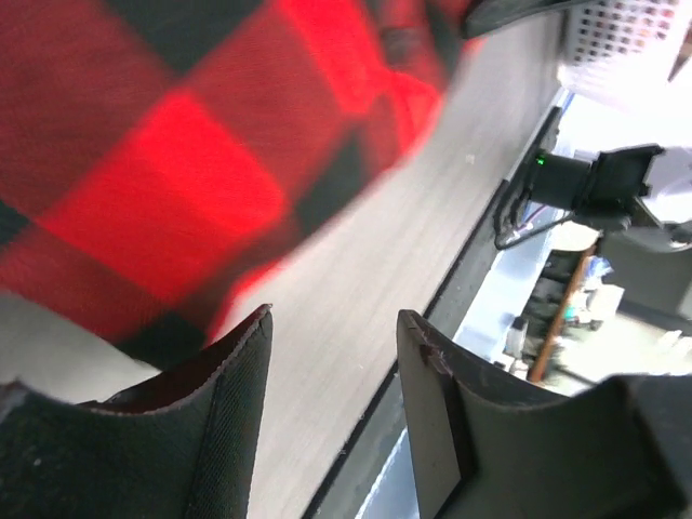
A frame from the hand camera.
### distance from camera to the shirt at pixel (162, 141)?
9.5 centimetres.

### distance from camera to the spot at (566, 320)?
319.0 centimetres.

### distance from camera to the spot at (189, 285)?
11.8 centimetres.

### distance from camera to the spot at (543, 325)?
331.4 centimetres.

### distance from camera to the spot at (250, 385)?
11.0 centimetres.

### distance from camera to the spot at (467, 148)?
34.3 centimetres.

